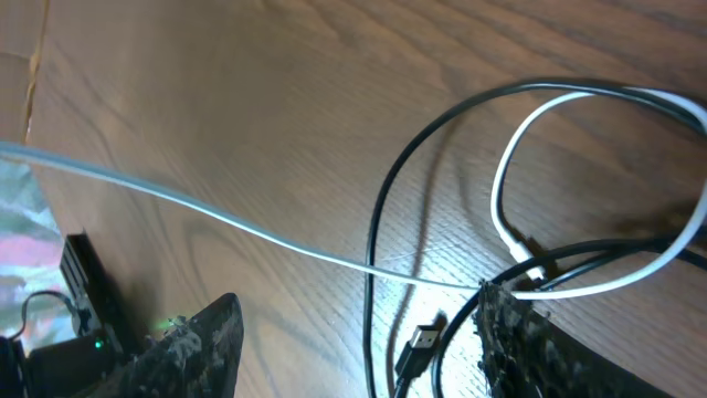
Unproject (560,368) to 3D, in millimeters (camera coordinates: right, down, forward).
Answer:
(37, 30, 62)

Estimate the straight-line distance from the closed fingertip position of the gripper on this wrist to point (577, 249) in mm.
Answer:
119

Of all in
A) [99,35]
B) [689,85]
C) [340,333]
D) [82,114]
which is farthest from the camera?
[82,114]

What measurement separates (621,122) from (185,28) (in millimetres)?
372

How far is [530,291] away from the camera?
16.9 cm

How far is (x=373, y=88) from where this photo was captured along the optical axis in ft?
0.73

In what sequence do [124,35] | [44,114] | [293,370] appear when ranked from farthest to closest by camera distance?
[44,114] > [124,35] > [293,370]

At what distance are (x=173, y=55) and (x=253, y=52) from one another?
0.430 feet

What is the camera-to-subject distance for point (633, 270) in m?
0.15

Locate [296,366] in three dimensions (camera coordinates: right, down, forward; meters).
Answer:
(-0.040, 0.124, 0.263)

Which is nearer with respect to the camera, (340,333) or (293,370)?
(340,333)

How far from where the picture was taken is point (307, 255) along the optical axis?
0.841 ft

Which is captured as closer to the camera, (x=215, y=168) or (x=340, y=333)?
(x=340, y=333)

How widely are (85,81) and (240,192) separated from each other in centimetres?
40.1

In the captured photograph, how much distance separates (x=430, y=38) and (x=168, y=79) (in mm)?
295

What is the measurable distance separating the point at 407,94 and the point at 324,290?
0.456ft

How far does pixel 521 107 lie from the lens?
17.3 cm

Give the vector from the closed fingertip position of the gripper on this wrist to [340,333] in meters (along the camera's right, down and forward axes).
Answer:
(-0.006, 0.055, 0.143)

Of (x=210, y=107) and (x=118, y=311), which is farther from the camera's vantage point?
(x=118, y=311)

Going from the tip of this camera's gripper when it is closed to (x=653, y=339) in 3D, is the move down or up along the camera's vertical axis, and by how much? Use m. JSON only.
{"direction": "down", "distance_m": 0.023}

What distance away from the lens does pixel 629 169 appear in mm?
148

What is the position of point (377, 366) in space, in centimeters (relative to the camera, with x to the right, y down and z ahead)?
(1.7, 10.4, 22.1)

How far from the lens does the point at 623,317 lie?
0.15 metres

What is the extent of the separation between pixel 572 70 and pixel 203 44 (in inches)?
12.10

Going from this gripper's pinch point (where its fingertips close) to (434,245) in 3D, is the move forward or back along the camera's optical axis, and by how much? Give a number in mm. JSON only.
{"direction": "forward", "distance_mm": 104}

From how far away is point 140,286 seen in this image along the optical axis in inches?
16.24

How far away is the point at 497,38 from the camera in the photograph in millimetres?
179
